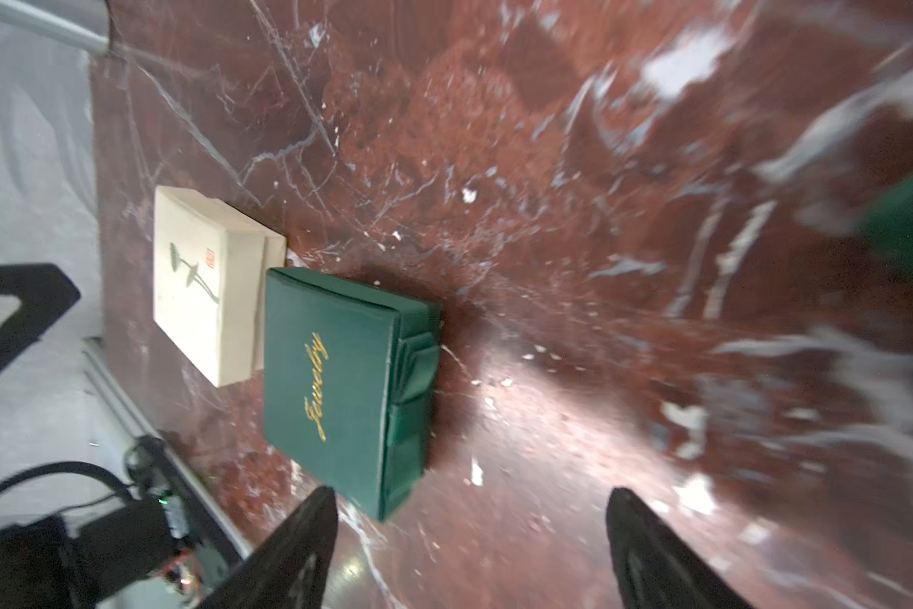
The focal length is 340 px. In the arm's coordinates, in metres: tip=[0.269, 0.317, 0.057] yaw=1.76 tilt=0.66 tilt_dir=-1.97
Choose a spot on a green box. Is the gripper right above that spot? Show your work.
Green box: at (350, 337)
Where the gripper would land: (539, 429)
Offset right in the image ≈ -0.065 m
Offset up in the image ≈ 0.034 m
Image right, in the arm's axes = (cos(yaw), sin(yaw)) = (cos(1.76), sin(1.76)) = (-0.188, 0.982)
Image up, in the arm's axes = (-sin(yaw), cos(yaw)) = (-0.982, -0.188)
Move = offset right × image right + offset up × image up = -0.065 × (-0.188, 0.982) + 0.034 × (-0.982, -0.188) = (-0.021, -0.070) m
Target = tip + move = (0.269, 0.317) + (-0.021, -0.070) = (0.248, 0.247) m
Length of the move = √((-0.021)² + (-0.070)²) = 0.073 m
Lined up (within 0.02 m)? 0.073 ≥ 0.02, so no
